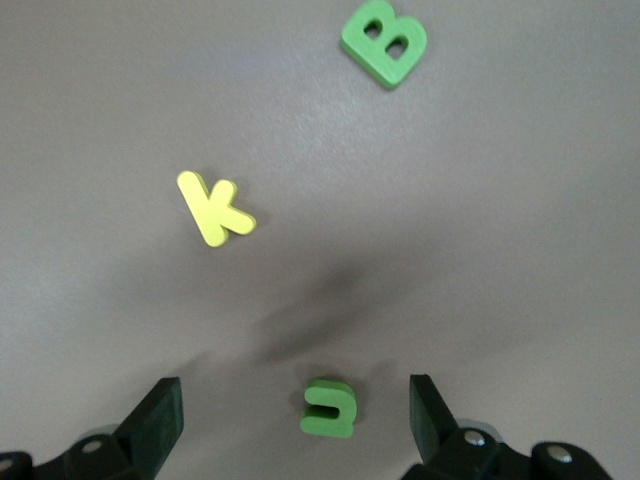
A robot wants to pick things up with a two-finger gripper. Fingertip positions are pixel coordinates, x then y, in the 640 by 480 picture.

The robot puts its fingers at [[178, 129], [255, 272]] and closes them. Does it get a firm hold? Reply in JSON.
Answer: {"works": true}

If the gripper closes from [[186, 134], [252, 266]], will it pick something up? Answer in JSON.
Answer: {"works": true}

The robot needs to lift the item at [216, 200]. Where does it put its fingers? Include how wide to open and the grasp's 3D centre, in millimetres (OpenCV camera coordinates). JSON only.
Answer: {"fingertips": [[173, 224], [263, 180]], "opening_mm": 44, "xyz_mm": [-45, -17, 166]}

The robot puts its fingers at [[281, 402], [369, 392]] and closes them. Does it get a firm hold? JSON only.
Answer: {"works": true}

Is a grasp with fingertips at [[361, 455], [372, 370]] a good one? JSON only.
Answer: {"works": false, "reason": "slips"}

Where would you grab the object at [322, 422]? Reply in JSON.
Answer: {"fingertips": [[277, 401], [377, 408]]}

